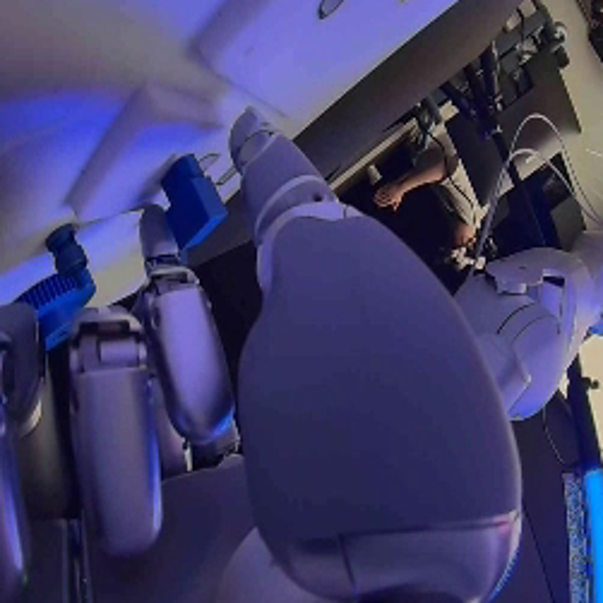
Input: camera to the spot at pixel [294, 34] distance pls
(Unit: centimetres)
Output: 10 cm
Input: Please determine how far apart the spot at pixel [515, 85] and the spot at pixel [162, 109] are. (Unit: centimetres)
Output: 148 cm
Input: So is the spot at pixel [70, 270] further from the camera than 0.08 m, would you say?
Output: yes
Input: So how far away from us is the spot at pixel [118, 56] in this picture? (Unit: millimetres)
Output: 64 mm
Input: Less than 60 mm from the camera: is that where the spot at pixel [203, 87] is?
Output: no
